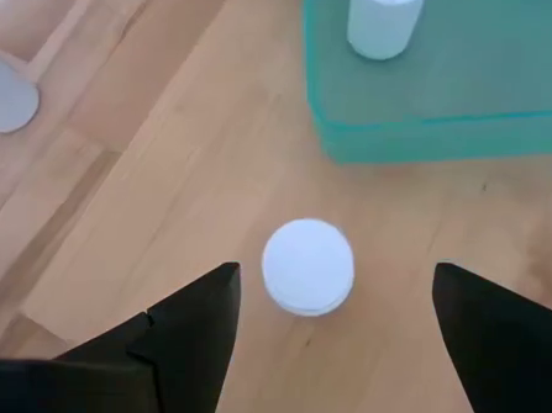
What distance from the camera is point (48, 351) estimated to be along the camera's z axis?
0.691ft

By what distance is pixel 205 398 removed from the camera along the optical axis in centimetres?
8.1

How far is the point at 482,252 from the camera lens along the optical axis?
0.699ft

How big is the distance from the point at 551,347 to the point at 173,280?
0.186 metres

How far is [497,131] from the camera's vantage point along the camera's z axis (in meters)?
0.180

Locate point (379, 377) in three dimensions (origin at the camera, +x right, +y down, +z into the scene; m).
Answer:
(0.053, 0.087, 0.199)

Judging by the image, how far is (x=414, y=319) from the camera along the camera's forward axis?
206 mm

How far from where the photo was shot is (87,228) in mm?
227

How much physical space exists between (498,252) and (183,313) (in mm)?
195

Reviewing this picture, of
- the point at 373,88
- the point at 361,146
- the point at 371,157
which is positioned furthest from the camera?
the point at 373,88

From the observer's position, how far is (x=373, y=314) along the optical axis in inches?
8.16

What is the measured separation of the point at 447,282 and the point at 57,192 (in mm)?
220

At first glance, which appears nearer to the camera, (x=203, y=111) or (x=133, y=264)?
(x=133, y=264)

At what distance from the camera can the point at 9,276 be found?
0.728 feet

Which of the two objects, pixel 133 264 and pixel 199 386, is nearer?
pixel 199 386

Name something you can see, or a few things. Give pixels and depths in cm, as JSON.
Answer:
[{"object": "bottle", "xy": [309, 266], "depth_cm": 14.4}]

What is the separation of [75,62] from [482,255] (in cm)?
27.0

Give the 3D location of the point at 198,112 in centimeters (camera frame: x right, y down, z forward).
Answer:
(-4.7, -5.6, 24.2)
